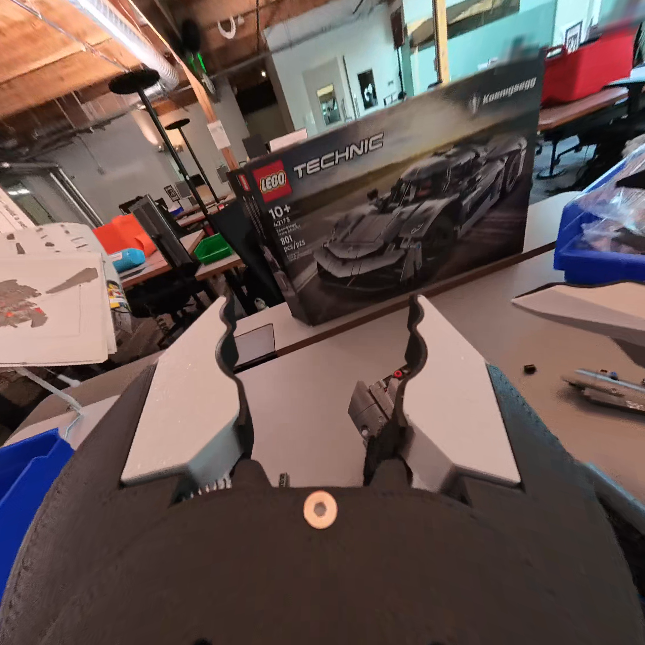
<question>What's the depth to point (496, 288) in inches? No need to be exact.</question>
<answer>approximately 16 in</answer>
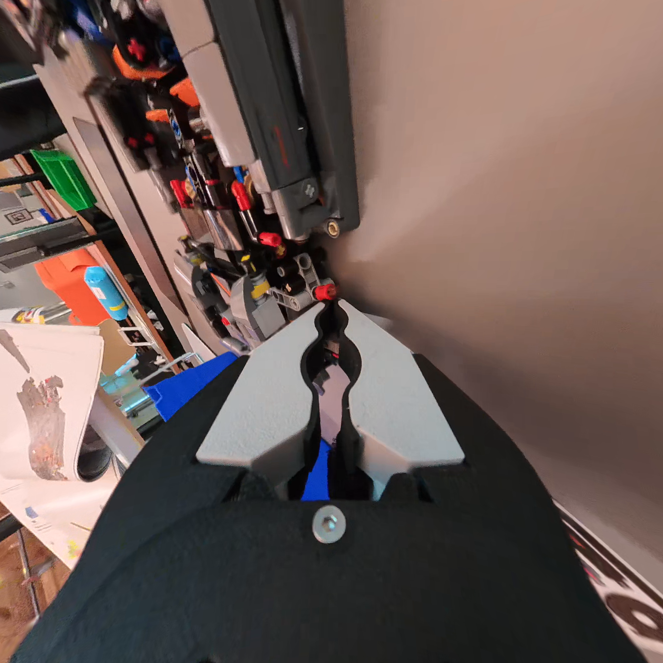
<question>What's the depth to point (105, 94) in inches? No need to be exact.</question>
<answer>approximately 5 in</answer>
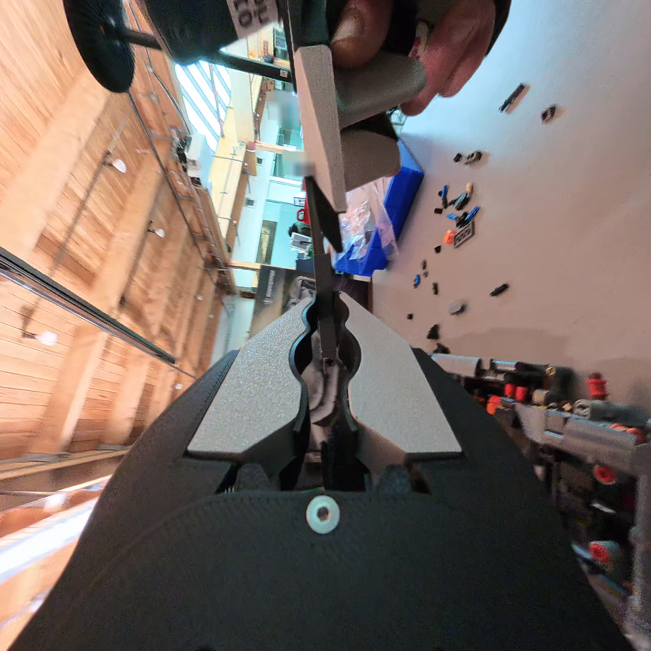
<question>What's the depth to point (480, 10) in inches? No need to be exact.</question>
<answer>approximately 5 in</answer>
